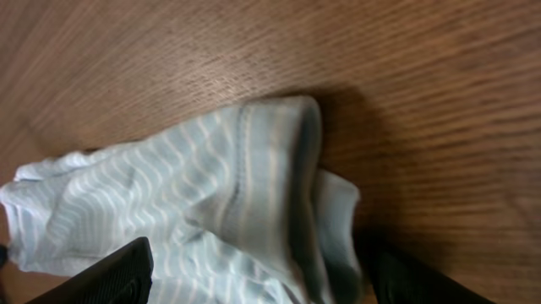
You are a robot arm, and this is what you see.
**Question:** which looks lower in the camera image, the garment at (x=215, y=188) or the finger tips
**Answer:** In the camera image, the finger tips appear lower than the garment at (x=215, y=188).

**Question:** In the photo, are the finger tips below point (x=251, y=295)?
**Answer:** No.

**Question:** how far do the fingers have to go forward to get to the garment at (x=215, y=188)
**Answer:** 26 mm along the approach axis.

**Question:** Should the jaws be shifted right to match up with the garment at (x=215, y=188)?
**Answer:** no

